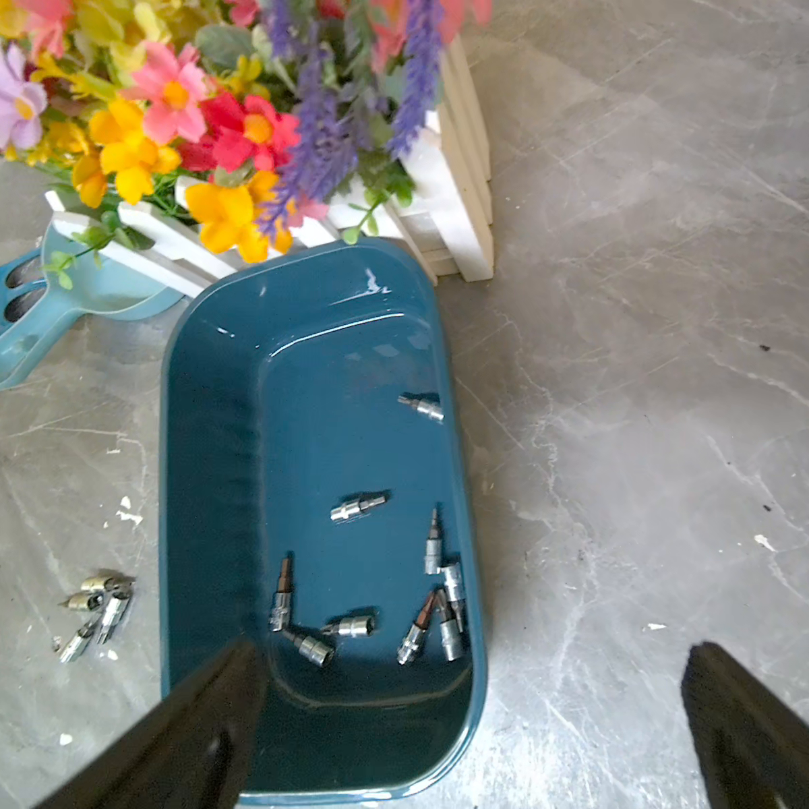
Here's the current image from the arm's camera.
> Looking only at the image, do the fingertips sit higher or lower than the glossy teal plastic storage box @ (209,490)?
Lower.
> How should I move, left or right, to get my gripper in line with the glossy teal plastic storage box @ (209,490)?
Left.
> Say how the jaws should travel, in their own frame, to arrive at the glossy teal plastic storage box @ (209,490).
Left: 15.4 cm, down: 7.5 cm, forward: 15.7 cm.
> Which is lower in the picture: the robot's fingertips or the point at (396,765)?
The point at (396,765).
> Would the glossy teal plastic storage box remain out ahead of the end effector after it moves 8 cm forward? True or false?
True.
